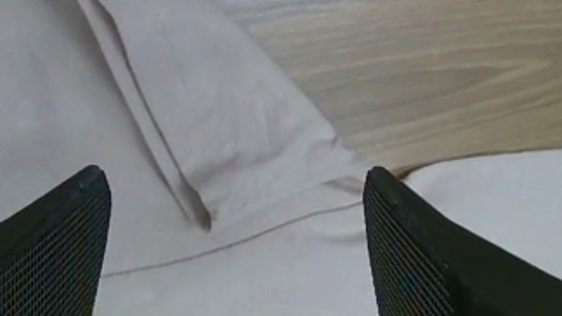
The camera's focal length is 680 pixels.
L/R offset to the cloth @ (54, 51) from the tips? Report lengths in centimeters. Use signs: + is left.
6.5
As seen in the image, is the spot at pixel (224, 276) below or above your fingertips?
below
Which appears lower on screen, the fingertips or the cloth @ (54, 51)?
the fingertips
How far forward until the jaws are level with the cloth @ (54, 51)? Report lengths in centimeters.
8.1
